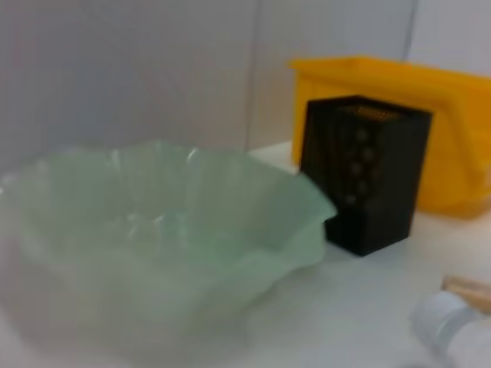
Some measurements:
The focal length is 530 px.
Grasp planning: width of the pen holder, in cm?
9.6 cm
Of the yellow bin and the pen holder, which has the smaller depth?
The pen holder
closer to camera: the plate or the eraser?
The eraser
